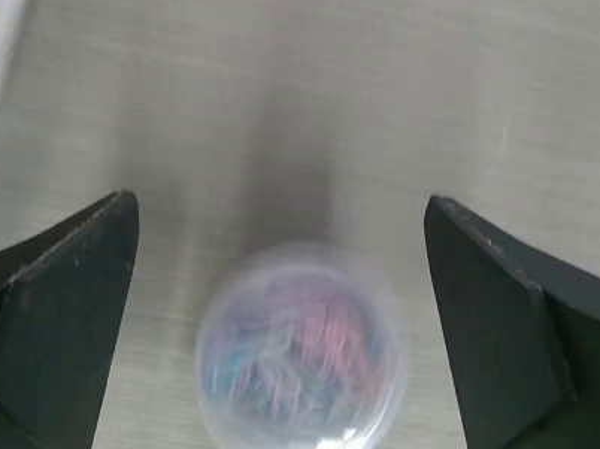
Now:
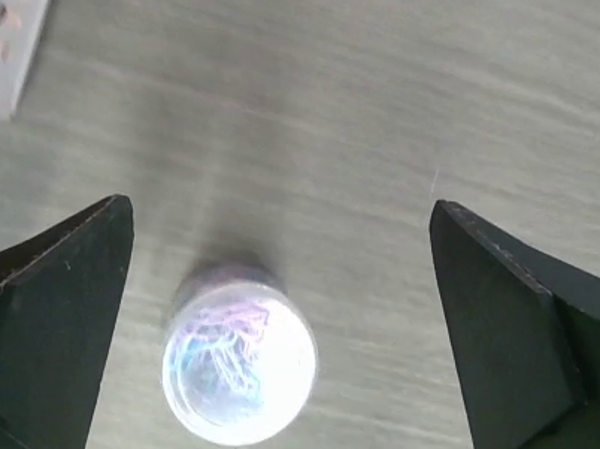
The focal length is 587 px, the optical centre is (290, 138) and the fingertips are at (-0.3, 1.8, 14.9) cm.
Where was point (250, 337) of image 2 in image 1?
[307, 340]
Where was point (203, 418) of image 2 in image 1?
out of view
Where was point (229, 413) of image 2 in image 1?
[291, 447]
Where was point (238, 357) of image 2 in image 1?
[295, 370]
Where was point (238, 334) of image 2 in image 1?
[291, 337]
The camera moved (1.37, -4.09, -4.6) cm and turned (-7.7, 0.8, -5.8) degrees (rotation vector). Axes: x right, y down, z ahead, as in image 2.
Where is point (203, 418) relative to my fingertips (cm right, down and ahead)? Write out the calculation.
Match in image 1: out of view, so can't triangulate
Depth ≈ 20.9 cm
Right of the camera = (x - centre x) * depth / focal length = (203 - 290) * 20.9 / 587 = -3.1 cm
Down from the camera = (y - centre y) * depth / focal length = (418 - 138) * 20.9 / 587 = 10.0 cm
Offset = (right, down, depth) - fingertips = (-3.1, 10.0, 20.9) - (-0.3, 1.8, 14.9) = (-2.8, 8.2, 6.0) cm
Is that point where the fingertips would close? no
